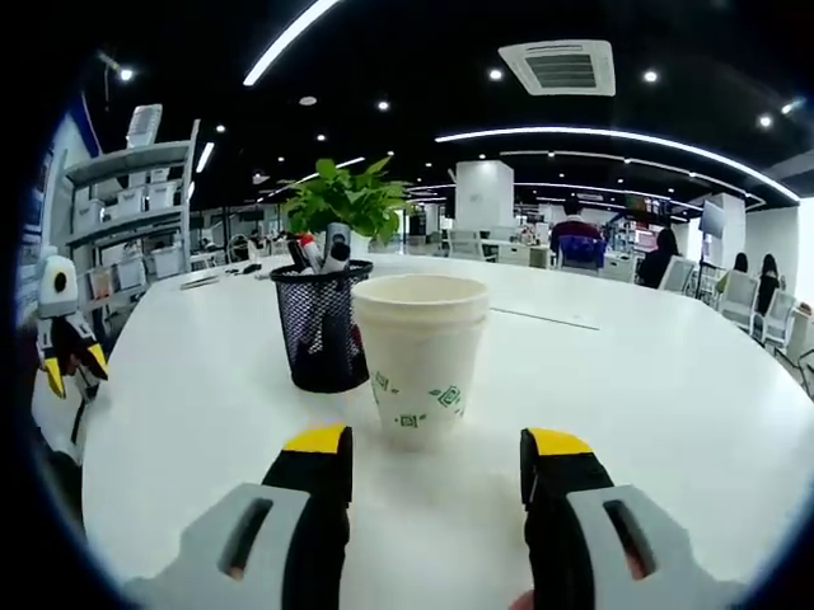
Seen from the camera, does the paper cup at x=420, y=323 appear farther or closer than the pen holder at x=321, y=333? closer
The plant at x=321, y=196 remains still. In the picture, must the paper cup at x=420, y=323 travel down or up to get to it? up
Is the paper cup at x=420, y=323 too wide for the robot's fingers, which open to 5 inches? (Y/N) N
